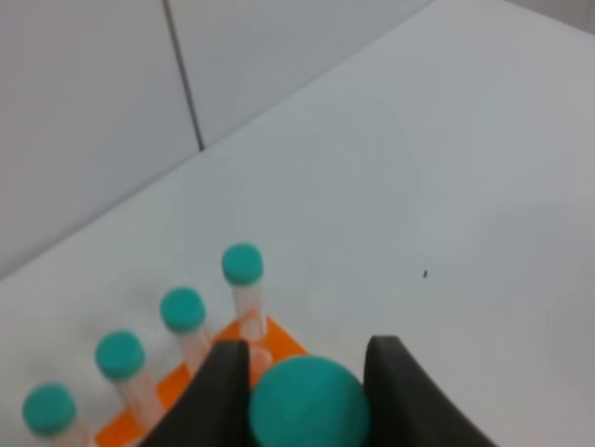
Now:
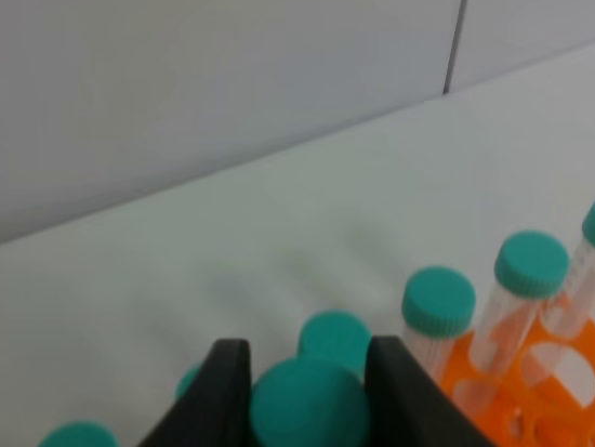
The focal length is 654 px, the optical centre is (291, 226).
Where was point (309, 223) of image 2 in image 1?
[108, 288]
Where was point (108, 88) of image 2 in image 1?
out of view
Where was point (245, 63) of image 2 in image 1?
[21, 183]
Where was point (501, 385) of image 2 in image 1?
hidden
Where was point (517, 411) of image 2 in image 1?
hidden
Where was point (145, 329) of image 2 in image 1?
out of view
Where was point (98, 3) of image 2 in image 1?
out of view
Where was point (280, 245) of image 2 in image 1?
[86, 312]
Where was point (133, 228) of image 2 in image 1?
out of view
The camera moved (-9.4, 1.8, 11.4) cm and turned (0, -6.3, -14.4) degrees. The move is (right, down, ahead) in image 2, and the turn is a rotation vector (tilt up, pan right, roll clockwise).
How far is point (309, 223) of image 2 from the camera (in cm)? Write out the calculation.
In image 1: (108, 288)
Lens distortion: small
Corrected for the turn = (108, 288) rotated by (0, 6.3, 14.4) degrees = (173, 249)
Disparity in x = 173 - 309 = -136 px
Pixels from centre = 173 - 291 = -118 px
Depth = (focal length * move right - pixels from centre * move ahead) / disparity = (654 * (-9.4) - (-118) * 11.4) / (-136) = (-6147.6 - (-1345.2)) / (-136) = -4802.4 / (-136) = 35.3 cm
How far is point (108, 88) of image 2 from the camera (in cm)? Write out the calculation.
In image 1: out of view, so can't triangulate
Depth by eye ~ 31.3 cm
